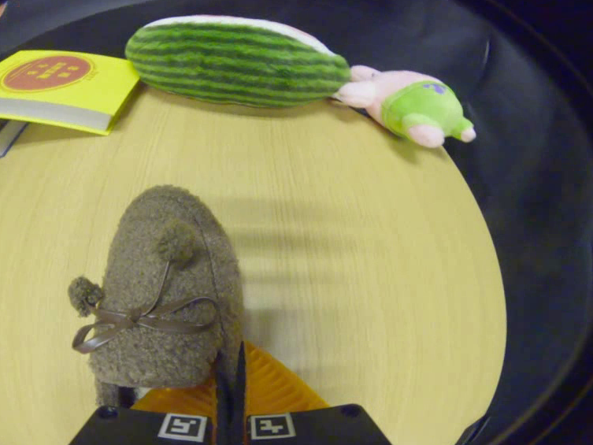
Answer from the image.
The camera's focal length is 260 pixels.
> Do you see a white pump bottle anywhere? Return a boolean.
False
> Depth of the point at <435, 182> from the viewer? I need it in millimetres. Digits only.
339
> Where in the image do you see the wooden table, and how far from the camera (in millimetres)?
<348, 272>, 225 mm
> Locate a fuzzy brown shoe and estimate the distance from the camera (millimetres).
<166, 287>, 105 mm
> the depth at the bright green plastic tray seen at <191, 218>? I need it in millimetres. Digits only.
No bright green plastic tray in this image
